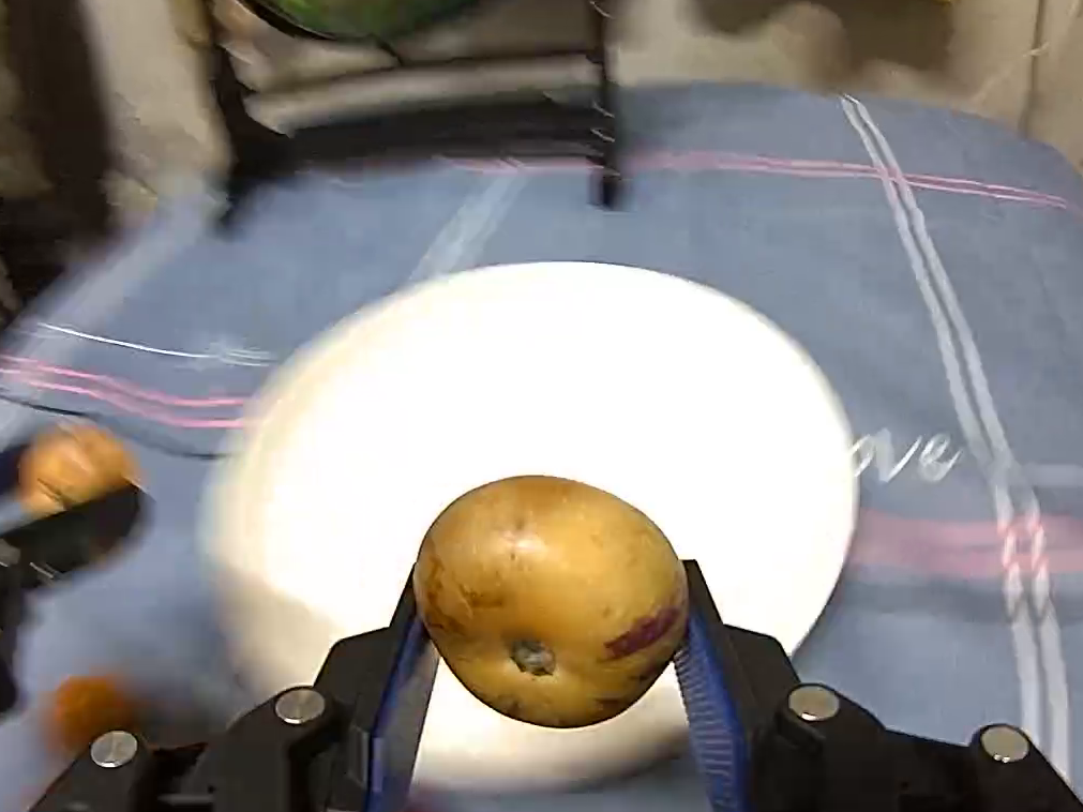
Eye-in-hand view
[request] Of the pale yellow round fruit at pixel (547, 591) and the white plate, which sits deeper in the scene?
[reply] white plate
[request] Width of the pale yellow round fruit at pixel (547, 591) greater than 0.06 m?
[reply] no
